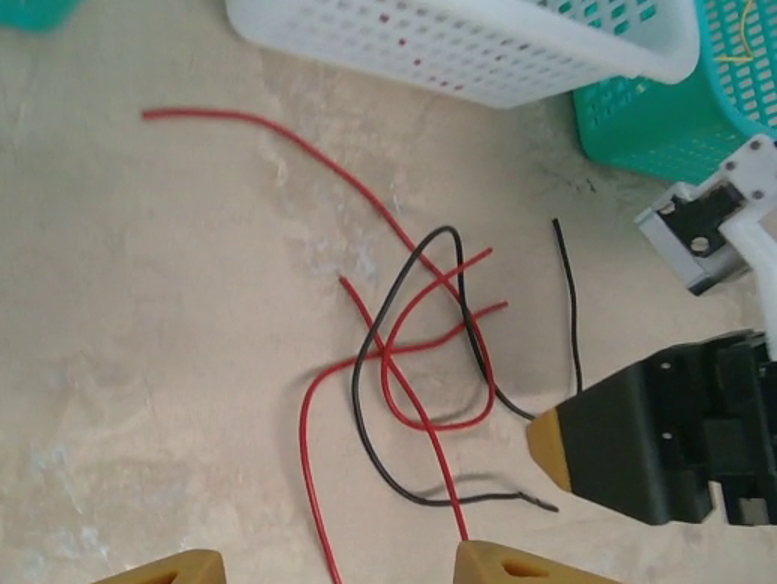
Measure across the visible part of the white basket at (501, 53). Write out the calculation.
Physical span ≈ 21.0 cm
Opposite edges: (294, 53), (698, 53)
Span in pixels = 698 − 294 = 404 px
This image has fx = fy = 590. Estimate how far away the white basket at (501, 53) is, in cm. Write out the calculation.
Distance from the camera = focal length × physical span ÷ span in pixels = 590 × 21.0 ÷ 404 = 30.7 cm
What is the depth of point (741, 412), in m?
0.189
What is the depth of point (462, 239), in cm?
34.3
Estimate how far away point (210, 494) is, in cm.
24.3
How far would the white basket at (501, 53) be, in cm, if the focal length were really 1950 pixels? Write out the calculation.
Distance from the camera = focal length × physical span ÷ span in pixels = 1950 × 21.0 ÷ 404 = 101.4 cm
